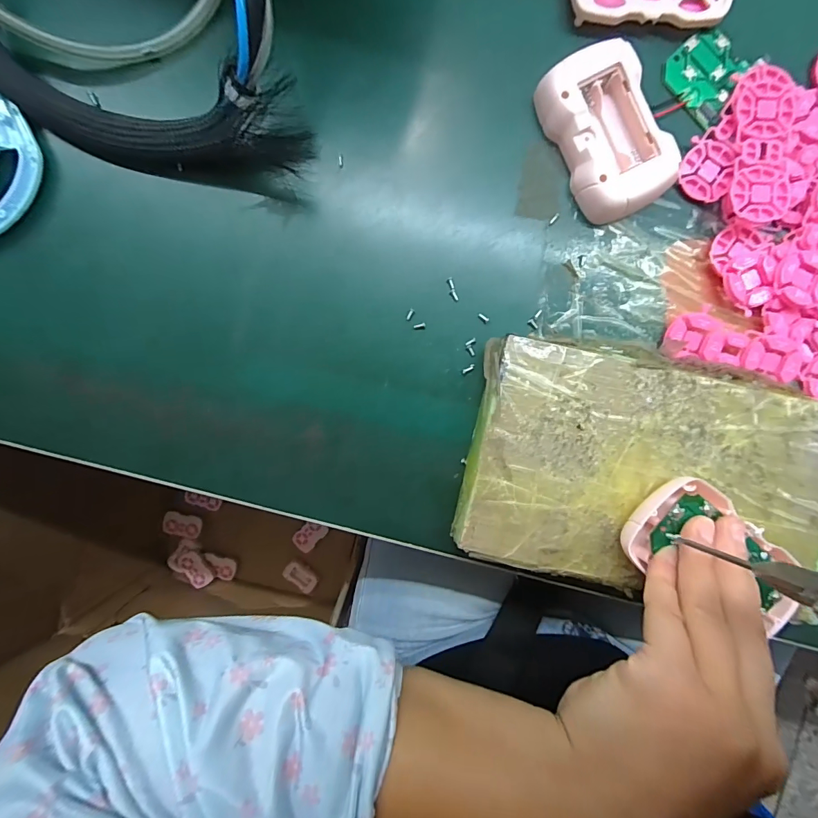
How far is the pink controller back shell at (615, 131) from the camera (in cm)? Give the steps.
Endpoints: (571, 54), (641, 208)
Actual span ≈ 9.4 cm
Apparent span = √((641 − 571)² + (208 − 54)²) = 169 px
Focal length ≈ 400 px
Depth = focal length × actual span ÷ apparent span = 400 × 9.4 ÷ 169 = 22.2 cm
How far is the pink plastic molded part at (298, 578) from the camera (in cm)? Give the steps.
Endpoints: (287, 564), (315, 588)
Actual span ≈ 8.8 cm
Apparent span = √((315 − 287)² + (588 − 564)²) = 37 px
Depth = focal length × actual span ÷ apparent span = 400 × 8.8 ÷ 37 = 95.1 cm
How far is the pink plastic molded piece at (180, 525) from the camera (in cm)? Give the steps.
Endpoints: (162, 521), (201, 530)
Actual span ≈ 9.6 cm
Apparent span = √((201 − 162)² + (530 − 521)²) = 40 px
Depth = focal length × actual span ÷ apparent span = 400 × 9.6 ÷ 40 = 96.0 cm
